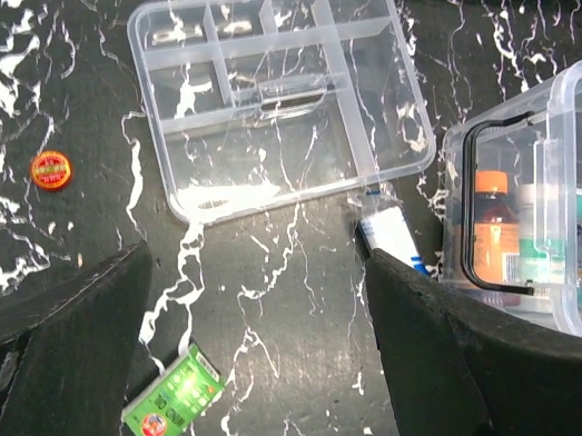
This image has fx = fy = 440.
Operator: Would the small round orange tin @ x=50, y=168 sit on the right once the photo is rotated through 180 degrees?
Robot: Yes.
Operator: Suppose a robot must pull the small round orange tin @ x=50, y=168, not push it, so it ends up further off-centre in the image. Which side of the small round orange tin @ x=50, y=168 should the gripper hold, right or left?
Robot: Left.
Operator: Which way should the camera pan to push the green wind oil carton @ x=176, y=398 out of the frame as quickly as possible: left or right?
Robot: Right.
